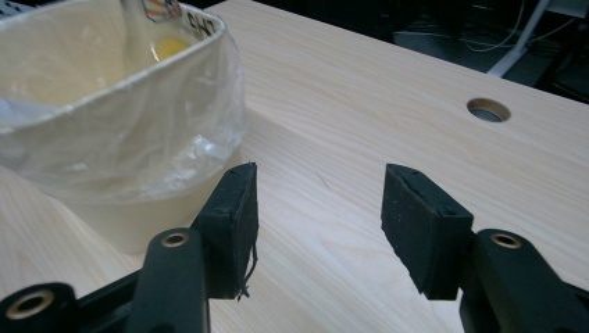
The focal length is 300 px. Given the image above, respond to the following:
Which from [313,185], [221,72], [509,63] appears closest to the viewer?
[221,72]

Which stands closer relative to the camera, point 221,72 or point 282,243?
point 221,72

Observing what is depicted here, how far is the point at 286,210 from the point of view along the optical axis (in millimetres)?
276

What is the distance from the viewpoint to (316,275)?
9.23 inches

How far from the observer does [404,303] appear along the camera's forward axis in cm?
21.9

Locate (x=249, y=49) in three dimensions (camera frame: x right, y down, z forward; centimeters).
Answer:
(-7.2, -18.9, 48.6)

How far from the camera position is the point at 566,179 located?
292 millimetres

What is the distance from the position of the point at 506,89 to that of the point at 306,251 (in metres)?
0.35

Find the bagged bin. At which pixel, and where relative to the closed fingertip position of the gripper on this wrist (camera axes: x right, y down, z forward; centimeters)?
[104, 117], offset (-11.1, -3.3, 5.0)

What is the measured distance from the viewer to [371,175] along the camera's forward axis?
0.30m

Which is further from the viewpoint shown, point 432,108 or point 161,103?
point 432,108

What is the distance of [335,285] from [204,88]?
0.565ft

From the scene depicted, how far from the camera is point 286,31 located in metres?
0.53

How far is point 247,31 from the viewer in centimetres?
53.3

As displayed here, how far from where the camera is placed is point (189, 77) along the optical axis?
0.19 meters

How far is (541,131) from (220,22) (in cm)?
36.2

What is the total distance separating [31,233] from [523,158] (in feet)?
1.57

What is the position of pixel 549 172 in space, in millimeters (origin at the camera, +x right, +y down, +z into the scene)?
(254, 7, 298)
